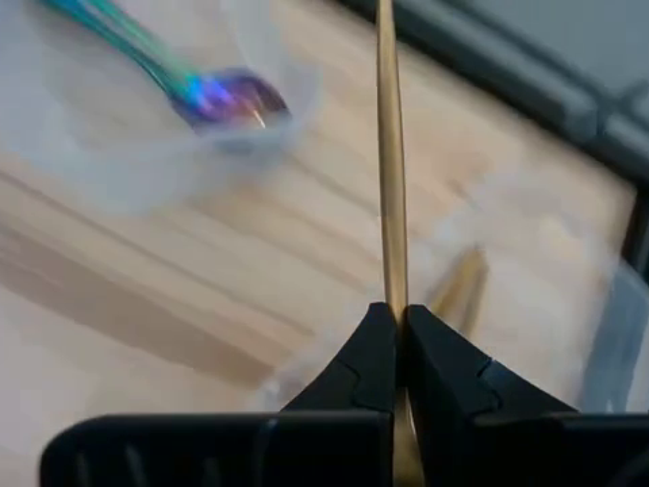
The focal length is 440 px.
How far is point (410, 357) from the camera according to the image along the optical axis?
9.3 cm

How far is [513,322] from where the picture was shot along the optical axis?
0.294 m

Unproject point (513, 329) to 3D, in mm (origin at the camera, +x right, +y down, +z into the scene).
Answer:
(131, 59, 293)

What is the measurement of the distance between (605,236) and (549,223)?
0.162ft

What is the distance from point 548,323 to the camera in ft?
0.977

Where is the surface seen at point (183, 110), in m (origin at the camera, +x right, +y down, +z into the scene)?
(-0.093, -0.089, 0.301)

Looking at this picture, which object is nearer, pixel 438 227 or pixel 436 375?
pixel 436 375

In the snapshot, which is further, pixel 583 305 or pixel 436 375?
pixel 583 305

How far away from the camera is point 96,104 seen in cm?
29.4

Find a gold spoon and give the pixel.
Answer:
(386, 164)

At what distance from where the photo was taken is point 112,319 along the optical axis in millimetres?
260

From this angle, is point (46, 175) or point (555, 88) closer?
point (46, 175)

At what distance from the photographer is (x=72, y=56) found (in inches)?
11.85

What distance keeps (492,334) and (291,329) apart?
0.136 m

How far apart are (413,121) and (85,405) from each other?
0.277 m

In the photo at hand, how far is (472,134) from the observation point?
1.092 ft

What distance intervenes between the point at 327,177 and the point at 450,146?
100mm

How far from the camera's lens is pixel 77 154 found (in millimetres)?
284
